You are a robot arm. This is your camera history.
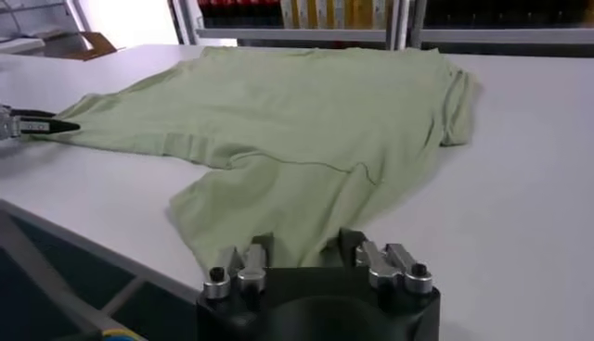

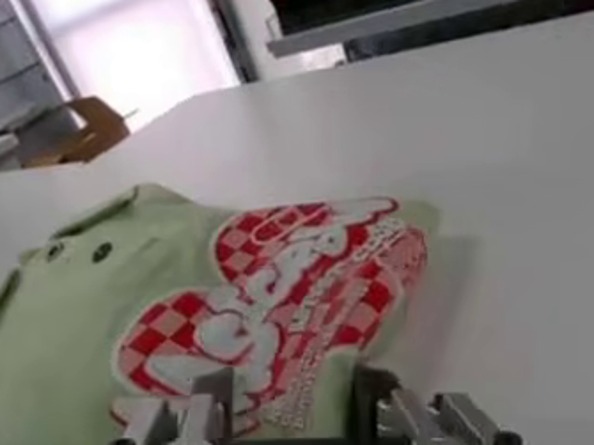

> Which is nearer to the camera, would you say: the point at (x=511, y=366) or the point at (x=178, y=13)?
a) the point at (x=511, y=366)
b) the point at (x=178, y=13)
a
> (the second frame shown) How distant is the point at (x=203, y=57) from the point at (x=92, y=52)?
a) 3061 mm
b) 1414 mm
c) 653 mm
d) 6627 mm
c
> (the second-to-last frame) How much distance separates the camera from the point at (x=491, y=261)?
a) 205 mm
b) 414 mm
a
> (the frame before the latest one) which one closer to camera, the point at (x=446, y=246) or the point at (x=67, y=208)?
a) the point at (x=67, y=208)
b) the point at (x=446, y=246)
b
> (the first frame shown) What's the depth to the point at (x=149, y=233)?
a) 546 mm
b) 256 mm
b
